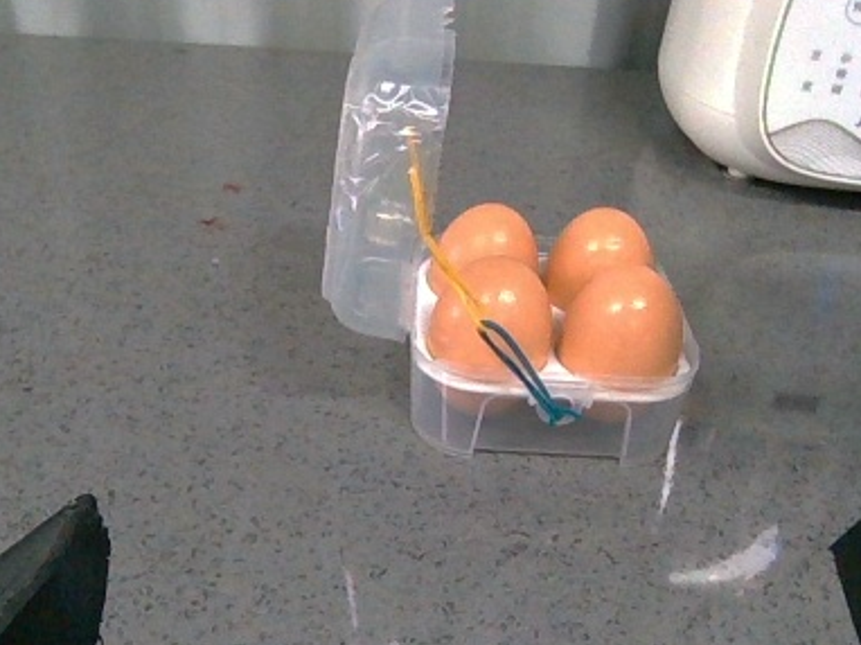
Tap the egg located at 623,316 on its side nearest the lid located at 402,68. Does it scoot right or left as the camera sees it? right
If a robot told to pick up whichever of the lid located at 402,68 or the egg located at 623,316 is on the right grabbed the wrong one, which did it grab? the lid
